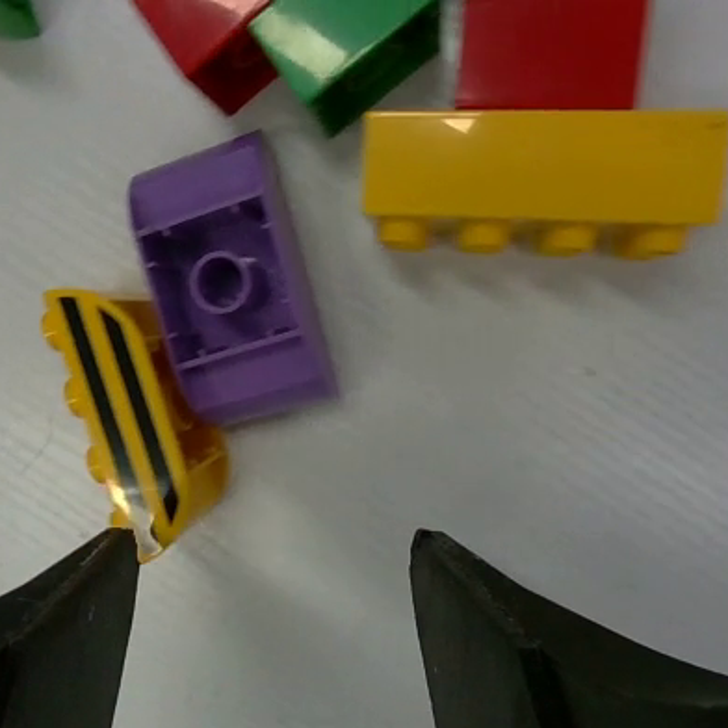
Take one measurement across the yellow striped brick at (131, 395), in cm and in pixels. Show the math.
True size ≈ 5.5 cm
Endpoints: (86, 290), (187, 526)
Apparent size = √((187 − 86)² + (526 − 290)²) = 257 px
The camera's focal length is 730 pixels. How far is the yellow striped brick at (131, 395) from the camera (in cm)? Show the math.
Distance from the camera = focal length × true size ÷ apparent size = 730 × 5.5 ÷ 257 = 15.6 cm
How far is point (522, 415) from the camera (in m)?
0.169
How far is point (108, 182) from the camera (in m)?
0.180
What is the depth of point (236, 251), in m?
0.159
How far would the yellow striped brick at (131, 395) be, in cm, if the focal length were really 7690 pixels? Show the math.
Distance from the camera = focal length × true size ÷ apparent size = 7690 × 5.5 ÷ 257 = 164.6 cm
